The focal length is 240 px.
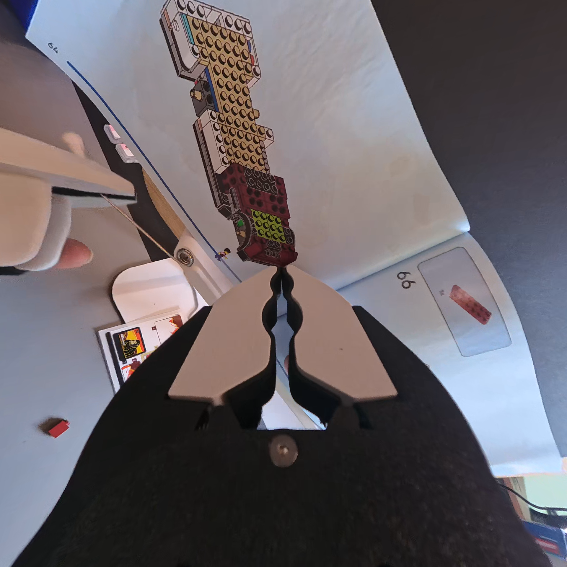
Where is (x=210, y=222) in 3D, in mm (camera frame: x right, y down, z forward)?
(-44, -36, 142)

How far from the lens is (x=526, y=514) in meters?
0.510

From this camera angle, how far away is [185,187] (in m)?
0.138

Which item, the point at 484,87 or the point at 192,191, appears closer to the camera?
the point at 484,87

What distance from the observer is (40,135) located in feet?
0.783

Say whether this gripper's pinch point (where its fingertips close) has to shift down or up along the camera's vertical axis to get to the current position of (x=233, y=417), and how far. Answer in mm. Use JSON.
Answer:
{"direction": "down", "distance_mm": 41}

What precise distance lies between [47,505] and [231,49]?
323 millimetres

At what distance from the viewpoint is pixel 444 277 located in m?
0.118

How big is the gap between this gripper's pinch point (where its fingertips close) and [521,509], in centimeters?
80.1

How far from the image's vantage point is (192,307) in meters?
0.297

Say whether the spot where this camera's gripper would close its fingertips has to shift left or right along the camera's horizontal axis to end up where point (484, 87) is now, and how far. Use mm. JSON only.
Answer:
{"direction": "right", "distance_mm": 78}

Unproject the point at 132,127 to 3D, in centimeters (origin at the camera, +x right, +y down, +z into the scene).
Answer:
(-8.3, -8.6, 13.1)

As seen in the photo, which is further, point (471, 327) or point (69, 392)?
point (69, 392)

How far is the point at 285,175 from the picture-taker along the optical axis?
0.403 ft

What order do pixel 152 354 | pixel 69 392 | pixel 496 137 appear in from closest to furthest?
1. pixel 152 354
2. pixel 496 137
3. pixel 69 392

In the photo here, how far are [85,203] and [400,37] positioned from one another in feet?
0.590

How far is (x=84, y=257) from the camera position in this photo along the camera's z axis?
0.150 m

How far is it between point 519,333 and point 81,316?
324 millimetres

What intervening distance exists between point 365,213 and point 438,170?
3.4 cm

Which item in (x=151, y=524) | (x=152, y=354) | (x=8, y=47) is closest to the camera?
(x=151, y=524)

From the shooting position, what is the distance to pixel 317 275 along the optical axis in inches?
5.42

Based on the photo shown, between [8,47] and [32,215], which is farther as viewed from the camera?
[8,47]

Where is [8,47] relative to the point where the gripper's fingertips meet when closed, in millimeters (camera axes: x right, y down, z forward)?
(-277, -230, 95)

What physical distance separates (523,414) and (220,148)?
224 millimetres

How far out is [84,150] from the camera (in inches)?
10.35

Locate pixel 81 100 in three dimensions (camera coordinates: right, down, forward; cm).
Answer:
(-23.3, -21.2, 27.5)

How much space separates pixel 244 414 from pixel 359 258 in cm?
9.3
